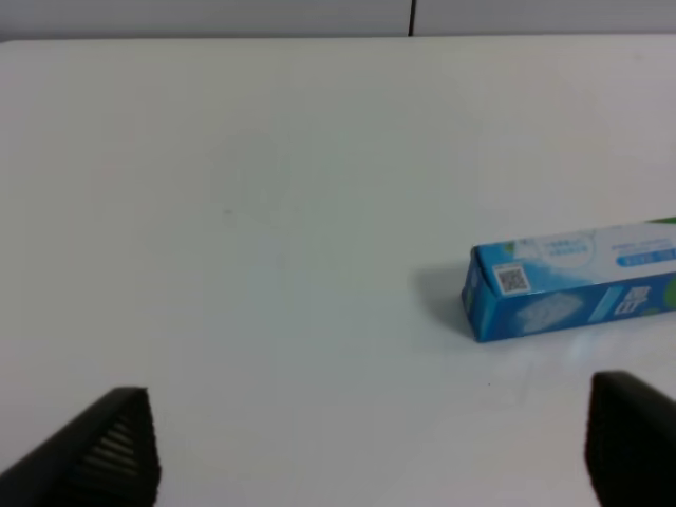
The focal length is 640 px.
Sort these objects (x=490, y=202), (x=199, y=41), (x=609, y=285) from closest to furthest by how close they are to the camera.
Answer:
(x=609, y=285) → (x=490, y=202) → (x=199, y=41)

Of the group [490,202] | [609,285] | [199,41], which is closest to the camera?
[609,285]

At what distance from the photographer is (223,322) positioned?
401 mm

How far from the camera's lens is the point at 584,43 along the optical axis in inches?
24.76

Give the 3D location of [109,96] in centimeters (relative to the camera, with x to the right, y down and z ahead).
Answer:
(-19.6, -13.2, 56.0)

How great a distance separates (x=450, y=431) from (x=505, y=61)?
0.39 m

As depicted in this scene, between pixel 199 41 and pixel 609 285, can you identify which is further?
pixel 199 41

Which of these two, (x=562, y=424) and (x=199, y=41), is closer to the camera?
(x=562, y=424)

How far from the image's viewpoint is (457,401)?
1.194ft

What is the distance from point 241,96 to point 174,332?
0.815ft

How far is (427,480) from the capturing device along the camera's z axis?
0.33 metres

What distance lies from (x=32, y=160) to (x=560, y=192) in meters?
0.41

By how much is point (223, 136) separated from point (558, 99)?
0.29 metres

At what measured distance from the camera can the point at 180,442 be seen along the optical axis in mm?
350

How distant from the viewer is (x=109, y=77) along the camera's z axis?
580 millimetres

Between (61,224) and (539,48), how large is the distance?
18.03 inches

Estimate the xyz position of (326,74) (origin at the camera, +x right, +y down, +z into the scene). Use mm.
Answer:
(-9, -159, 587)

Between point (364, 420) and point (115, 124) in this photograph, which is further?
point (115, 124)

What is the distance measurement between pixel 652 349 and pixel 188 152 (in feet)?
1.17

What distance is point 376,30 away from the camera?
622 mm

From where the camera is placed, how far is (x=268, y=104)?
1.822 feet

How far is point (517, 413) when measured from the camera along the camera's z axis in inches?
14.07

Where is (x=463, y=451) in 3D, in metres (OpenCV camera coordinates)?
(0.067, 0.108, 0.345)
